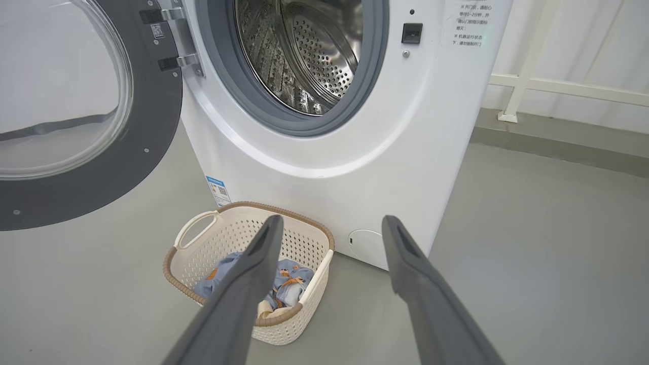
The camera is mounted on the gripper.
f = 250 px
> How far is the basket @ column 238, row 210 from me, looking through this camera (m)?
It's about 0.558 meters away.
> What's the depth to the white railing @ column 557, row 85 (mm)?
833 millimeters, roughly.
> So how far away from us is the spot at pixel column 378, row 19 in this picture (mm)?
Looks like 294 millimeters.
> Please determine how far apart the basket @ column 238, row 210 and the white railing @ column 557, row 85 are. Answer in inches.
Close to 43.2 inches.
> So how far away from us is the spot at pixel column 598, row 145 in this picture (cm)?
Depth: 81.5 centimeters.
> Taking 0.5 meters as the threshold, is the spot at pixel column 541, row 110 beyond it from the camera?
yes
